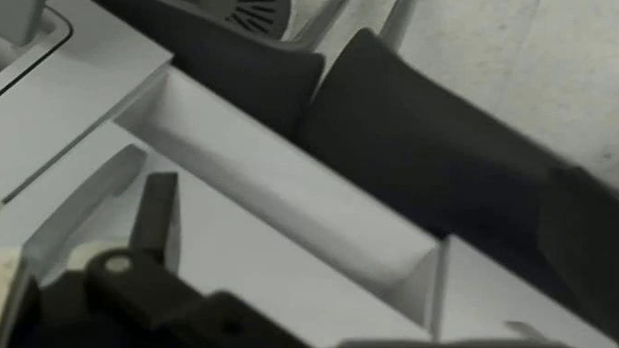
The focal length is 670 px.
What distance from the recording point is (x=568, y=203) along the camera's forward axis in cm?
15.6

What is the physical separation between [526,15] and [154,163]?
2.219 feet

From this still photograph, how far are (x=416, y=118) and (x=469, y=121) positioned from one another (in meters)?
0.039

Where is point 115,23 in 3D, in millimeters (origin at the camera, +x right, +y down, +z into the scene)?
(-148, -115, 493)

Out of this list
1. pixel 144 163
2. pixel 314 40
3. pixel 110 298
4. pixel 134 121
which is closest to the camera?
pixel 110 298

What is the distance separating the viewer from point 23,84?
1.287 ft

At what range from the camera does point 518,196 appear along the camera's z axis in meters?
0.530

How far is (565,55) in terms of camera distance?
0.946 meters

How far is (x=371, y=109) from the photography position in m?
0.545

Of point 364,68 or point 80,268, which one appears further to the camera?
point 364,68

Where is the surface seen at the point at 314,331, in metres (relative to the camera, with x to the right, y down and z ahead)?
(0.002, 0.095, 0.416)

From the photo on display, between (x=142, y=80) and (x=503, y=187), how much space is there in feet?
0.930

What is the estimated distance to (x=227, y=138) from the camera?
518mm

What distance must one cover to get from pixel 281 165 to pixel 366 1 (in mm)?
528

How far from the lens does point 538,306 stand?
501 millimetres

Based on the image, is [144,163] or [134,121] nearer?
[144,163]

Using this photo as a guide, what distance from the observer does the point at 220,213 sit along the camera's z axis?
1.415 feet

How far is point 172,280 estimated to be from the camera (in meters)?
0.108

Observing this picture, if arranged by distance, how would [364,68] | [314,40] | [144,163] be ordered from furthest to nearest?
[314,40] > [364,68] > [144,163]

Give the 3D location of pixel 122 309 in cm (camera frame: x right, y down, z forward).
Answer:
(-2.9, 2.1, 10.2)

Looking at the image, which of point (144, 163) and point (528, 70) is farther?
point (528, 70)

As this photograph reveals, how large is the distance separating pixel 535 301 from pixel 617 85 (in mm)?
555

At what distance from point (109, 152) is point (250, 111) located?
0.625ft
